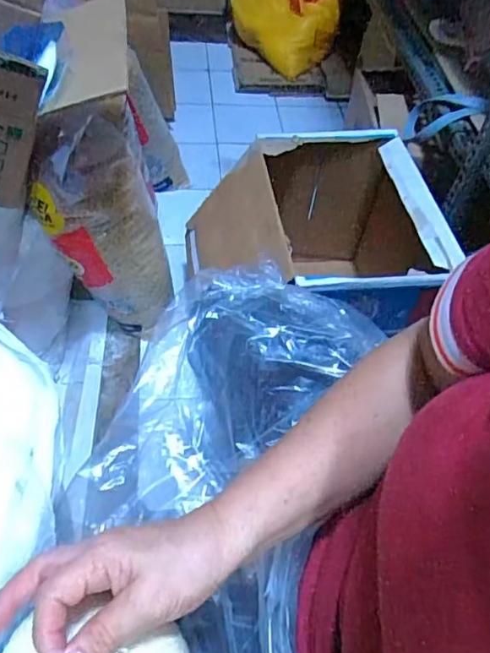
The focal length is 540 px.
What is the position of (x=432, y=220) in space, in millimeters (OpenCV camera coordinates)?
(292, -165, 843)

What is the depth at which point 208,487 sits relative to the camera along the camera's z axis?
0.536m

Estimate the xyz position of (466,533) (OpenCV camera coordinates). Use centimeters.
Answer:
(9.8, 9.1, 24.8)

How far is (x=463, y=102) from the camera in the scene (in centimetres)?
97.4

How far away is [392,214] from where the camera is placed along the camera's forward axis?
119.0cm

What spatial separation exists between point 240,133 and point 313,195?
581mm

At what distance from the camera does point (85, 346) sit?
1059 mm

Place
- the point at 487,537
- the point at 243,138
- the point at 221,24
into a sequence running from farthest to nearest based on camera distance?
the point at 221,24
the point at 243,138
the point at 487,537

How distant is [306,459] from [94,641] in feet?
0.532

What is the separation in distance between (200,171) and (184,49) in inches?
26.69

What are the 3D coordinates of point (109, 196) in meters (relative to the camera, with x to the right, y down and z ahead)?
(-0.204, -0.195, 0.795)

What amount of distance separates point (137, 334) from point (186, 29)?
1.318 meters

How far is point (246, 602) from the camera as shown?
43.1 cm

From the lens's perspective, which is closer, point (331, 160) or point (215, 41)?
point (331, 160)

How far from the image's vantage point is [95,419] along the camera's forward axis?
3.083ft

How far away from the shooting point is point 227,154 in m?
1.491

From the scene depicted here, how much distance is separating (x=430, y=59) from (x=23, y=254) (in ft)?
2.938

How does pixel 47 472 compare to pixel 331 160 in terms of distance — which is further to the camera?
pixel 331 160

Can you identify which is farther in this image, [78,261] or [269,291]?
[78,261]

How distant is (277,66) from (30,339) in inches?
52.64

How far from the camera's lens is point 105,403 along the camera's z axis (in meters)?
0.974

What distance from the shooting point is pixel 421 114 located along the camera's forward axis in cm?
105.1

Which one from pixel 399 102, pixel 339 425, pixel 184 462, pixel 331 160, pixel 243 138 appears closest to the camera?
pixel 339 425
